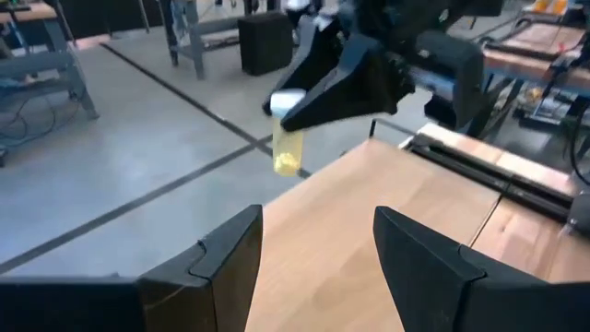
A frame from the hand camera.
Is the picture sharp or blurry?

The picture is somewhat soft and blurry, especially in the background.

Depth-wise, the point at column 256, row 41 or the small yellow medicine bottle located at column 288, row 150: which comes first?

The small yellow medicine bottle located at column 288, row 150

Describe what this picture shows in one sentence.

A black robotic gripper holds a small yellowish bottle with a pale cap near a wooden tabletop, while another gripper's dark fingers are visible in the foreground of a workshop-like room.

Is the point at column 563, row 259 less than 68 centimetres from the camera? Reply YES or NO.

YES

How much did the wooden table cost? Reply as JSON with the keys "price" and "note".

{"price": null, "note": "The table's price can't be told from the photo."}

